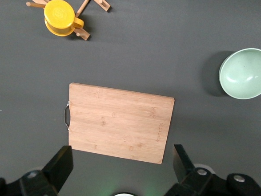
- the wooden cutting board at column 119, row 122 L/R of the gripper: Left.
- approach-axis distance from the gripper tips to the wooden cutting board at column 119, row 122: 39.1 centimeters.
